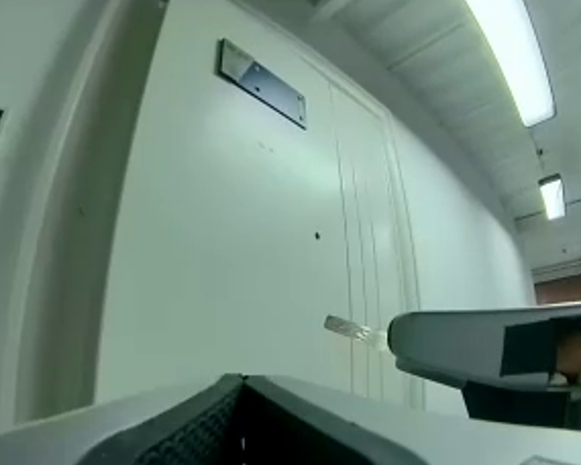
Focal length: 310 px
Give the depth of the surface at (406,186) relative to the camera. The camera is 117.8 cm from the surface at (406,186).
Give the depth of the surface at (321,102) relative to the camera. The camera is 84.2 cm from the surface at (321,102).
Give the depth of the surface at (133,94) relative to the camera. The camera is 46.5 cm from the surface at (133,94).
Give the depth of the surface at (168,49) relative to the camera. The camera is 46.3 cm from the surface at (168,49).
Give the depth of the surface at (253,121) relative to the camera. The camera is 59.3 cm from the surface at (253,121).
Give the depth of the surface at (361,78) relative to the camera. The camera is 124.7 cm from the surface at (361,78).
